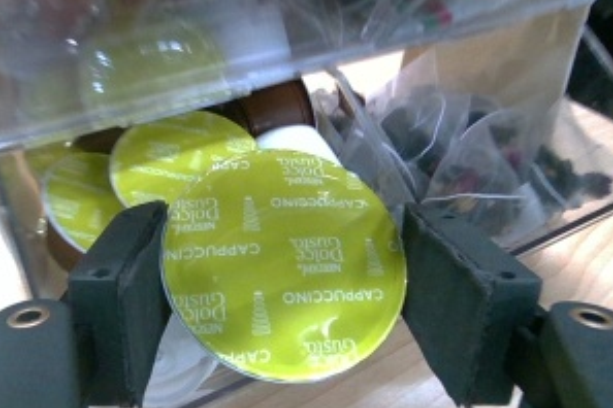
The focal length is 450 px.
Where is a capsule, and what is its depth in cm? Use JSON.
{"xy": [283, 266], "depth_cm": 9.5}
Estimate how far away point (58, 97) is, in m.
0.128
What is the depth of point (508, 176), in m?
0.187
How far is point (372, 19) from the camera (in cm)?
15.6
